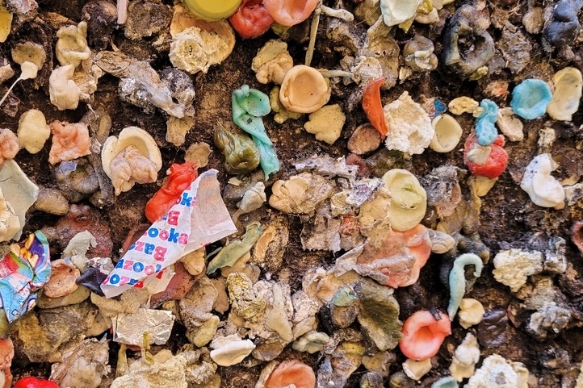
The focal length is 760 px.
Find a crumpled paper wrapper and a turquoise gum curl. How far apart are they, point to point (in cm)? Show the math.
Crumpled paper wrapper: at (174, 236), depth ≈ 35.7 cm
Turquoise gum curl: at (253, 123), depth ≈ 38.1 cm
Offset in the image plane ≈ 6.9 cm
Depth offset = 38.1 − 35.7 = 2.4 cm
Distance = √(offset in the image plane² + depth offset²) = √(6.9² + 2.4²) = 7.3 cm
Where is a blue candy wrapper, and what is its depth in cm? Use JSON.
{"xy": [21, 276], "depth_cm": 33.9}
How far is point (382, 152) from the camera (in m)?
0.402
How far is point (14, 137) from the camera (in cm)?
33.5
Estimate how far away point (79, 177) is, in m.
0.350
